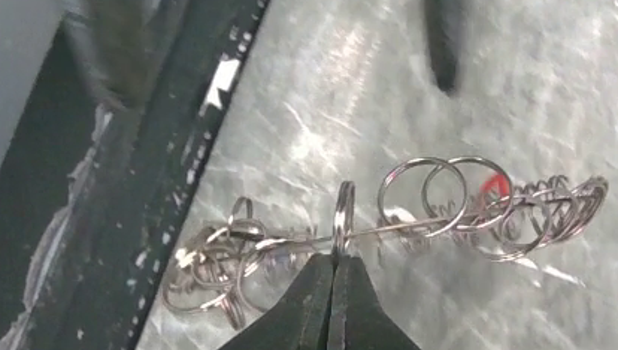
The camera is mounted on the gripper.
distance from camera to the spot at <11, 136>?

0.403 metres

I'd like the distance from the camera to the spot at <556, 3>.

0.347 metres

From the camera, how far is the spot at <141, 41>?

0.131 metres

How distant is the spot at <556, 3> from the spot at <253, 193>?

0.198 metres

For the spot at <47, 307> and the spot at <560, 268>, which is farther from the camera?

the spot at <47, 307>

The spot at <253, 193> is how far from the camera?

0.369 metres

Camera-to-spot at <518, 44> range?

0.348 metres

